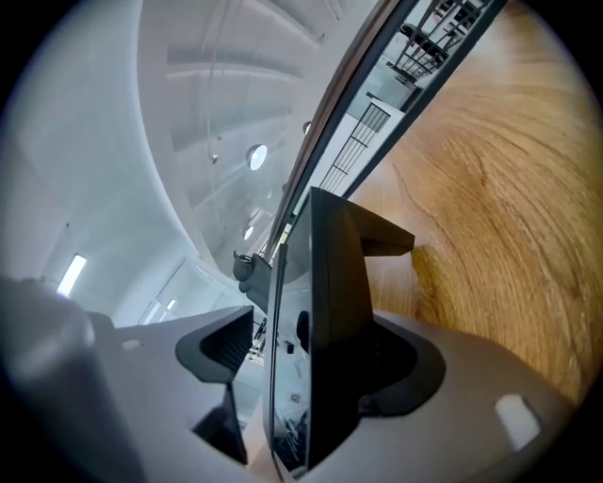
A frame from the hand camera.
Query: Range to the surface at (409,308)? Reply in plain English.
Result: Estimated at 0.10 metres.
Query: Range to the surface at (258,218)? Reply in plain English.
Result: Estimated at 5.00 metres.
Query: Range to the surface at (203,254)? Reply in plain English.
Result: Estimated at 2.24 metres.
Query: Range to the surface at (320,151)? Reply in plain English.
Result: Estimated at 0.41 metres.
